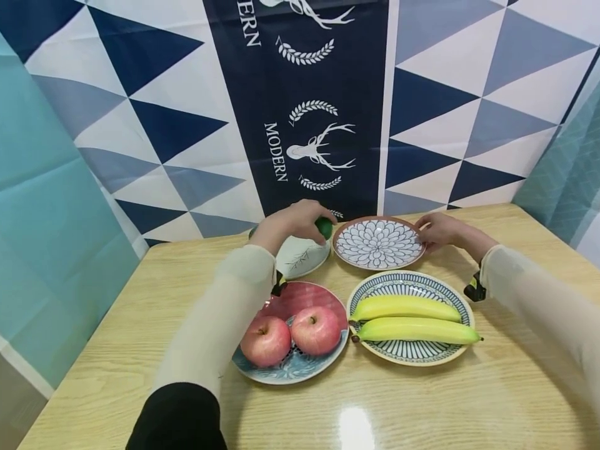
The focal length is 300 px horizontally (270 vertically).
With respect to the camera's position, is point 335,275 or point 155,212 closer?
point 335,275

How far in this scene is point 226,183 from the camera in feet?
2.37

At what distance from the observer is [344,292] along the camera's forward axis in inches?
23.40

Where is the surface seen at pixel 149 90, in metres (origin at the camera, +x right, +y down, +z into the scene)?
(-0.280, -0.278, 0.564)

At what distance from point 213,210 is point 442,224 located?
0.55 meters

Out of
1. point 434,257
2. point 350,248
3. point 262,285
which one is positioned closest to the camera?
point 262,285

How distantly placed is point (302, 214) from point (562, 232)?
68.2 cm

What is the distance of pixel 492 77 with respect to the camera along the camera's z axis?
1.740 feet

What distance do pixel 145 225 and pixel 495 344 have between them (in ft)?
2.72

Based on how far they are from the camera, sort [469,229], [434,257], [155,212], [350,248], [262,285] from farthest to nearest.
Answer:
[155,212] → [350,248] → [434,257] → [469,229] → [262,285]

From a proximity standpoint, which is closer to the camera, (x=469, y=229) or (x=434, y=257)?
(x=469, y=229)

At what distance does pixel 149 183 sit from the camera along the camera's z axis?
70.5 cm

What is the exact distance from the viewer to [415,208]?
2.585 feet

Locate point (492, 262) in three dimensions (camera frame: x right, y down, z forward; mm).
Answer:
(299, 65, 448)

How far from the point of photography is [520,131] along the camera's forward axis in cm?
59.5

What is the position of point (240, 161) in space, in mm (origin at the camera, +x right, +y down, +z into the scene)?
(-136, -161, 682)

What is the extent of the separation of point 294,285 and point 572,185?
675 millimetres

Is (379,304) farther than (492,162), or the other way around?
(492,162)

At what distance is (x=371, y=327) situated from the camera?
1.511 feet

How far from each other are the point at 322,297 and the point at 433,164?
1.414 feet

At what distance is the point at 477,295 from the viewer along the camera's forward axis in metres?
0.49

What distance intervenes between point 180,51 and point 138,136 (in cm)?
20.8

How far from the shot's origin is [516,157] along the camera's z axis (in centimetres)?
64.1
